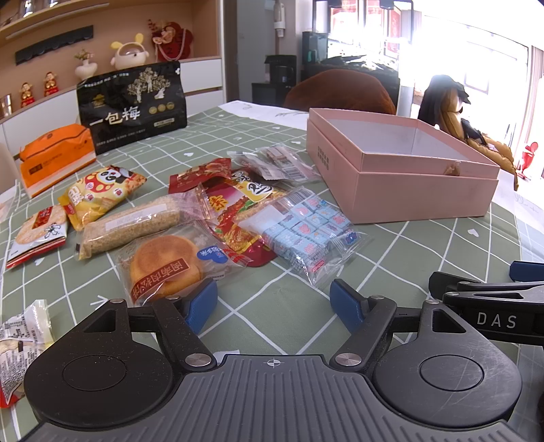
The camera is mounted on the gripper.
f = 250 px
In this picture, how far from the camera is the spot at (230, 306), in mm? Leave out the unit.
159
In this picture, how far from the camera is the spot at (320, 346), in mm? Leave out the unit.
134
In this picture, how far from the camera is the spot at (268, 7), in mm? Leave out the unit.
2094
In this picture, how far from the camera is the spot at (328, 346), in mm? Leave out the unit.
134
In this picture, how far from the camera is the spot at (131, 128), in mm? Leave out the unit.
455
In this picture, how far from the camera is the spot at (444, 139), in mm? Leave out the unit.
311
